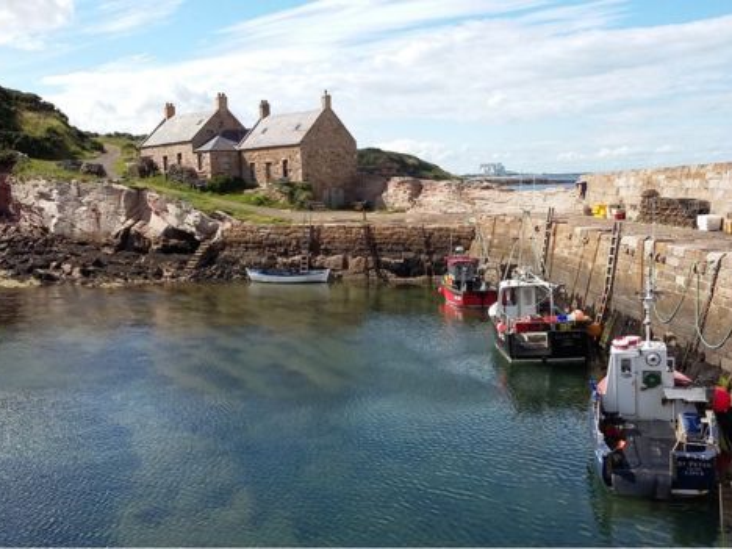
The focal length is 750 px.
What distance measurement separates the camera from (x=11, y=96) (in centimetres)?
6314

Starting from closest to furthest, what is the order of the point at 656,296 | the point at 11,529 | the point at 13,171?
the point at 11,529 → the point at 656,296 → the point at 13,171

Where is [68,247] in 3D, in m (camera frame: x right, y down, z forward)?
(-17.12, -1.53, 42.74)

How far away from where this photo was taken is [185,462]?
15.5 metres

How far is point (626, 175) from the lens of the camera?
33.3 m

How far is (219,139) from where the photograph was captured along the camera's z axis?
5154 cm

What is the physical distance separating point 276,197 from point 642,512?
3668 cm

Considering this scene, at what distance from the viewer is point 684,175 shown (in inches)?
1111

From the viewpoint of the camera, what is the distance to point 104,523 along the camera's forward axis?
513 inches

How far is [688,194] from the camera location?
1102 inches

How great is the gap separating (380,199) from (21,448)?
34745 millimetres

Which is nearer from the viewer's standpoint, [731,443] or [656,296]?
[731,443]

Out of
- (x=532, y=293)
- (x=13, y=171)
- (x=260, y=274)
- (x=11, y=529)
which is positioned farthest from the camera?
(x=13, y=171)

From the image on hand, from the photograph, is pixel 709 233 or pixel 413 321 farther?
pixel 413 321

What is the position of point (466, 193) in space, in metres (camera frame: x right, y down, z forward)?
(6.07, -4.90, 45.51)

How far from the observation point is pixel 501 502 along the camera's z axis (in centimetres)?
1364

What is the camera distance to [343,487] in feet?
47.1

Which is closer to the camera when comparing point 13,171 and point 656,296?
point 656,296

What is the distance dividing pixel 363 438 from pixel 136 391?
7211 mm

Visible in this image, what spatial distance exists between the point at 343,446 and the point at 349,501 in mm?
2606

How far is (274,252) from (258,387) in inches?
790

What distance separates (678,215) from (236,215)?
23.6 m

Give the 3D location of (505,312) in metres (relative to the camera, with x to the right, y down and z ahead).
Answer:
(4.62, 1.24, 25.01)
